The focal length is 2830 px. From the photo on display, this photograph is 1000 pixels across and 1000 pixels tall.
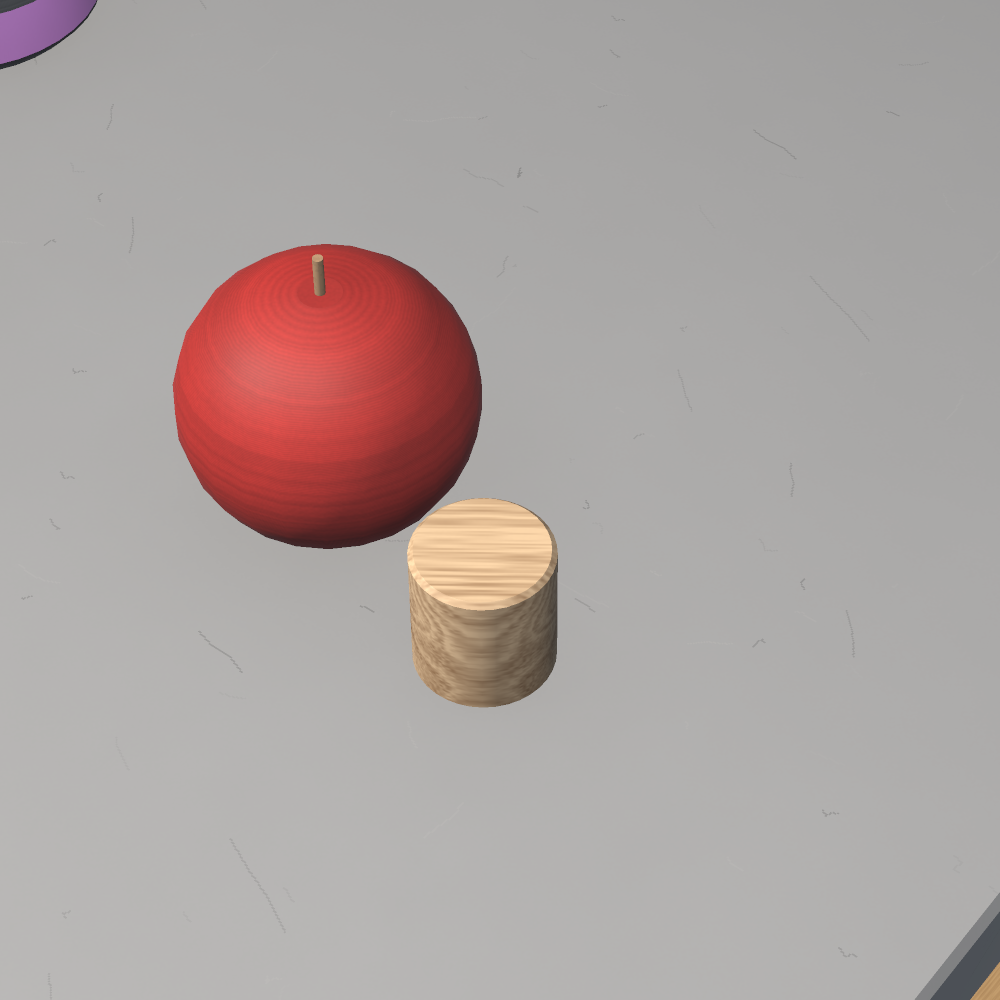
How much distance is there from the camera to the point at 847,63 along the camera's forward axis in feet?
2.564

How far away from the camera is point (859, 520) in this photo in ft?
2.183

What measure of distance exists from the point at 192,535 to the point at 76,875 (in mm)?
98

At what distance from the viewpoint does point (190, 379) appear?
63.1 centimetres

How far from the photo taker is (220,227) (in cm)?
73.8

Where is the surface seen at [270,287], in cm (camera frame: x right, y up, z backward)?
(-5.1, 4.7, -62.9)

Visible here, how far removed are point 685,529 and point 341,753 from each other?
10.2 cm

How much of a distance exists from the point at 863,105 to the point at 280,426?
0.231m

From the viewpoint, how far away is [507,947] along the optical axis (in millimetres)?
585

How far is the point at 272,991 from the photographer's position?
0.579 m

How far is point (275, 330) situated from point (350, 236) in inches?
4.72

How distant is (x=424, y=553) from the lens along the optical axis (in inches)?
24.10

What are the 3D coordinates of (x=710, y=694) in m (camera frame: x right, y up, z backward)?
(0.047, -0.043, -0.630)

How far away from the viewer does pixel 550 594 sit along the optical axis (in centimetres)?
61.3

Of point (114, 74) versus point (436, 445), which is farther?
point (114, 74)

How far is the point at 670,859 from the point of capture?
600 mm

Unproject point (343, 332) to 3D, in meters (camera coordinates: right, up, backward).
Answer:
(-0.034, 0.037, -0.619)

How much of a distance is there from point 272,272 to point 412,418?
0.047 m

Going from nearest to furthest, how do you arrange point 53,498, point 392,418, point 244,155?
point 392,418 < point 53,498 < point 244,155

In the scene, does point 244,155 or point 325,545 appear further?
point 244,155

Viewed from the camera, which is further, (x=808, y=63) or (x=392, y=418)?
(x=808, y=63)

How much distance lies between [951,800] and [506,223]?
210 mm

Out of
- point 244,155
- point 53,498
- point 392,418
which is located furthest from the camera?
point 244,155
